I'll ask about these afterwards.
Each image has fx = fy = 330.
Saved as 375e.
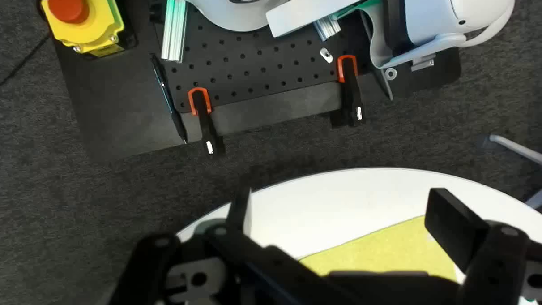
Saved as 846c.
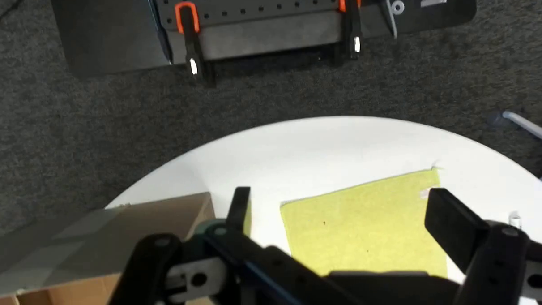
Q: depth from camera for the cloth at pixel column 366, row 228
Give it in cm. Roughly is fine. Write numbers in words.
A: Sixty-six centimetres
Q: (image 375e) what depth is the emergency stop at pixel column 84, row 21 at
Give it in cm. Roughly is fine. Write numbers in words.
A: Forty-five centimetres
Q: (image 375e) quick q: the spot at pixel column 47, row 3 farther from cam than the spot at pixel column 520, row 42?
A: No
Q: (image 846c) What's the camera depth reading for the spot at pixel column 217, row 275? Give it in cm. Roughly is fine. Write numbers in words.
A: Eleven centimetres
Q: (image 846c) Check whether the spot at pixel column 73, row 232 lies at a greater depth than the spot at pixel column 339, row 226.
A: No
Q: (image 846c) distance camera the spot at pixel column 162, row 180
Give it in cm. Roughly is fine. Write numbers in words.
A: Sixty-four centimetres
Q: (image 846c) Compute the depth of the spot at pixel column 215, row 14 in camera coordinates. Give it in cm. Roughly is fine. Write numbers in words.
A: Forty-seven centimetres
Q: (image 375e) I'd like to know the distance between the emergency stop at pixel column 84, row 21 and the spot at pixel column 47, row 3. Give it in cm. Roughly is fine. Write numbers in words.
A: Five centimetres
